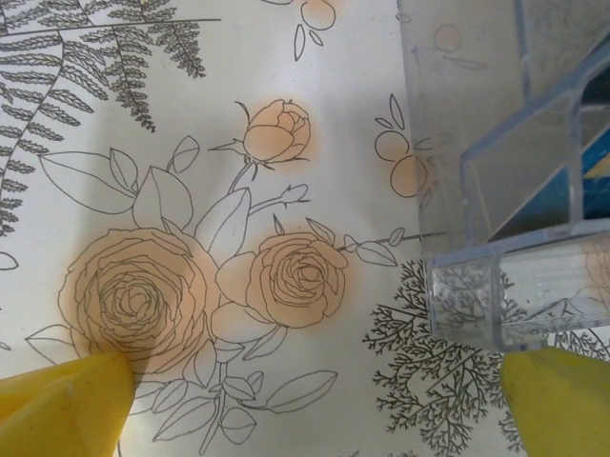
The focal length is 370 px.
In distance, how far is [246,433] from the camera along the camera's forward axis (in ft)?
0.323

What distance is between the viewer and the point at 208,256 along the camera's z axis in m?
0.098

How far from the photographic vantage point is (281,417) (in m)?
0.100

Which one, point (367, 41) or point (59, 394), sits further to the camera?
point (367, 41)

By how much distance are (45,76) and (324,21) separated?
0.075 meters

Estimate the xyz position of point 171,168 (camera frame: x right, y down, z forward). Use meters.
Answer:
(-0.036, -0.016, 0.097)

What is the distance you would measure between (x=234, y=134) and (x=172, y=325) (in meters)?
0.053

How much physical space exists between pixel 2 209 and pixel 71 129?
0.026 metres

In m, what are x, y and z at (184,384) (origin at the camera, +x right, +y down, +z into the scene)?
(-0.033, 0.041, 0.097)

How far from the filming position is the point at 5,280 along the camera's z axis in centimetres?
9.2

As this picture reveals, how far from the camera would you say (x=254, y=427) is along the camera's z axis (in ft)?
0.324

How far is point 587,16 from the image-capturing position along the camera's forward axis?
11.3cm

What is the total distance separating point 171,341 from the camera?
0.317ft

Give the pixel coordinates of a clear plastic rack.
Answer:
(515, 180)

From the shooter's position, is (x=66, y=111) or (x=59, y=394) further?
(x=66, y=111)

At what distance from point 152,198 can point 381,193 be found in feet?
0.203

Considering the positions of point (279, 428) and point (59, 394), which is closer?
point (59, 394)

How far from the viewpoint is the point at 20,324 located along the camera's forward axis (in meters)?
0.093
